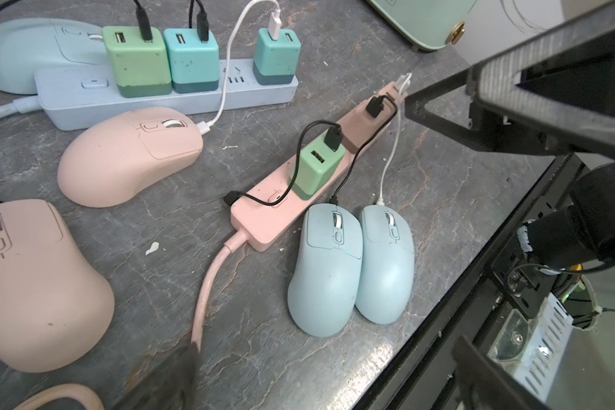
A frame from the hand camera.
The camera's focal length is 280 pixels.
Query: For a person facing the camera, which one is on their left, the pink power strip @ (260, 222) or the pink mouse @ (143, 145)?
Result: the pink power strip
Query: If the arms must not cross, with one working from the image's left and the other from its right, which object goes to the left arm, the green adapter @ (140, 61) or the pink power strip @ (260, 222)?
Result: the green adapter
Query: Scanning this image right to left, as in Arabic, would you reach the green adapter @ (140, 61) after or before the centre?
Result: after
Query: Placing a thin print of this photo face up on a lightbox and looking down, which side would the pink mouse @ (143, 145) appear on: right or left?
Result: left
